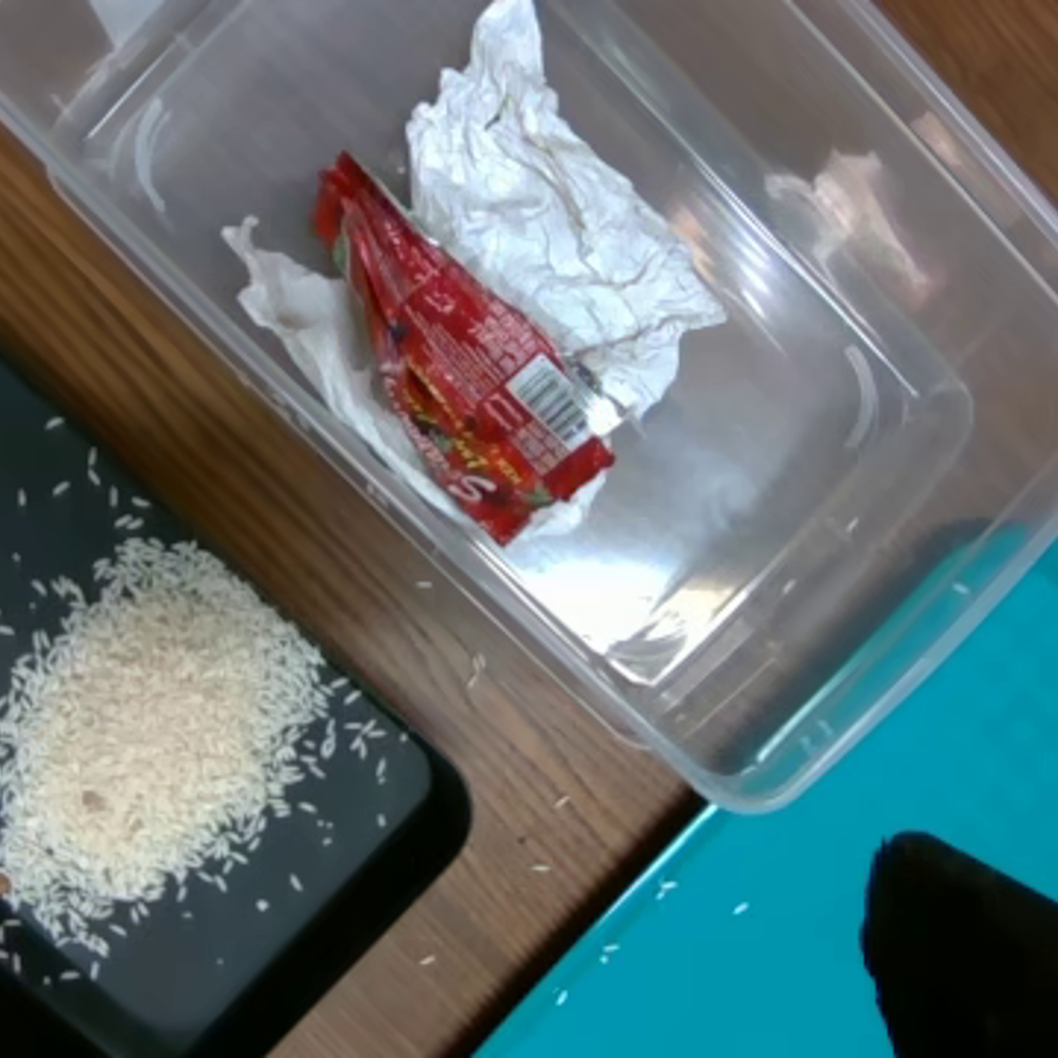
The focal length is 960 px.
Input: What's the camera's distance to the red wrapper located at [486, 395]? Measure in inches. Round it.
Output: The camera is 12 inches from the red wrapper located at [486, 395].
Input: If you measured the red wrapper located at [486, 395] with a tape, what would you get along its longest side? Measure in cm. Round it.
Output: Roughly 13 centimeters.
